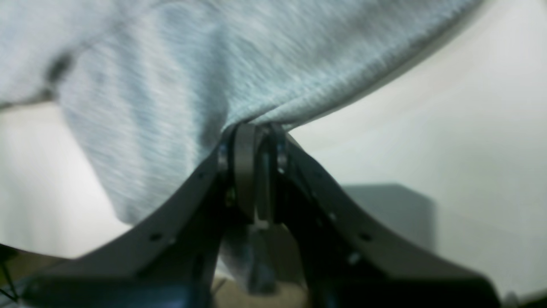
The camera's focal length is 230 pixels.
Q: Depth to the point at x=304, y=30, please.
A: 10.4 cm
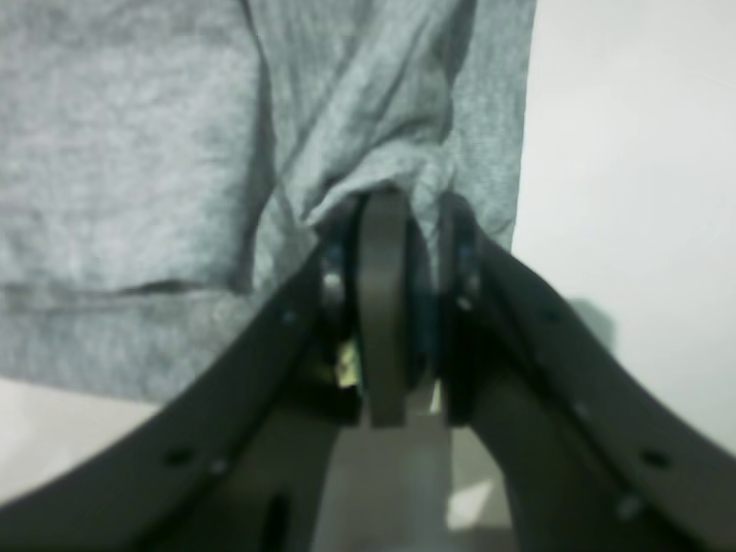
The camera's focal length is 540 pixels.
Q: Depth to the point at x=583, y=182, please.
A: 10.8 cm
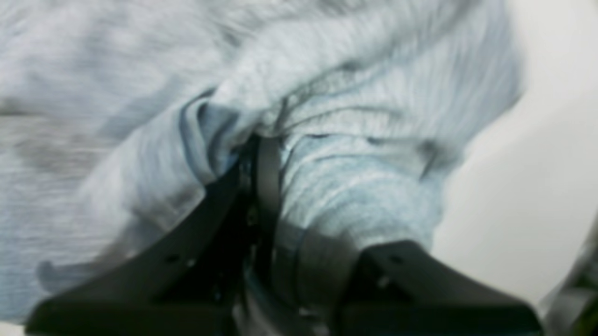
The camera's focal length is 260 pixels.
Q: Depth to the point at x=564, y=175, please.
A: 19.9 cm
